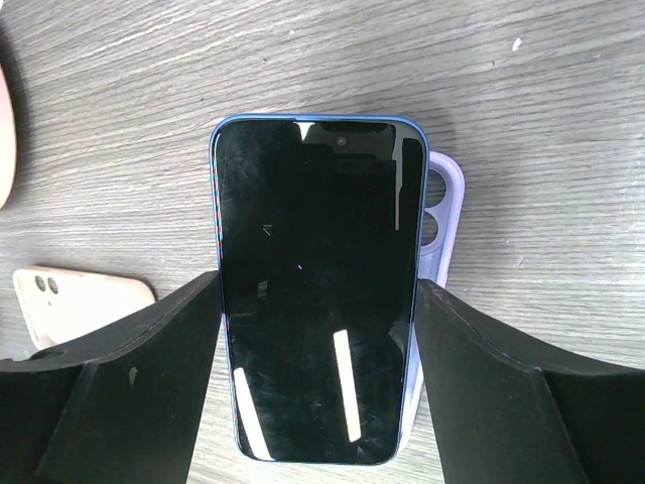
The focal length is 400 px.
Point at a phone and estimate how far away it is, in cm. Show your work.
Pixel: (318, 196)
Edges: (222, 287), (415, 290)
Span in pixels = sqrt((415 - 222)^2 + (290 - 287)^2) = 193 px
Actual span: about 6.9 cm
Distance = focal length * actual span / span in pixels = 400 * 6.9 / 193 = 14.3 cm
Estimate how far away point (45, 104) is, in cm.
25.6
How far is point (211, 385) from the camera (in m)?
0.262
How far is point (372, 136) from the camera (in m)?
0.124
